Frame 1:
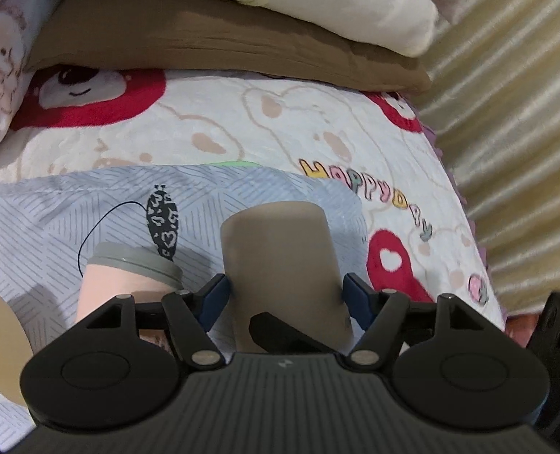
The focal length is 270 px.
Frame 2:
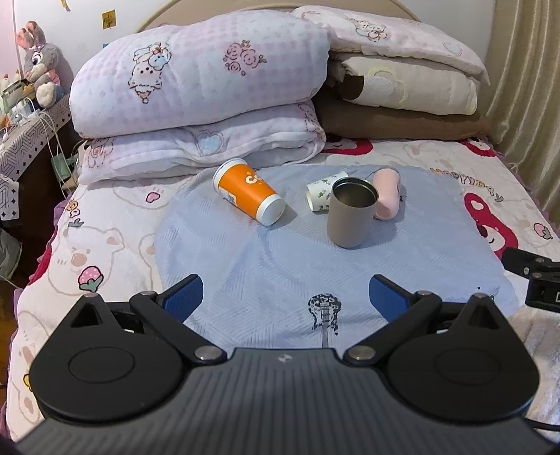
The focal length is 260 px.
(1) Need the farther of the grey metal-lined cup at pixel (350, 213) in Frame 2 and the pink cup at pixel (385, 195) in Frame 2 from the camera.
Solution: pink cup
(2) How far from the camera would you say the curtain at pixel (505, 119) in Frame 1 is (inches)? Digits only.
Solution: 21.4
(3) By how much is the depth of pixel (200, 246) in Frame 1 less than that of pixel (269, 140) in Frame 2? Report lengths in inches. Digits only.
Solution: 15.0
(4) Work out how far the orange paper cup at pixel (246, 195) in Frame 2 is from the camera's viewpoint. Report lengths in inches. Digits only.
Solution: 18.3
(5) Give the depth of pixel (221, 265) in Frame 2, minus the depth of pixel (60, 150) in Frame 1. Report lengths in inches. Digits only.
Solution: 9.5
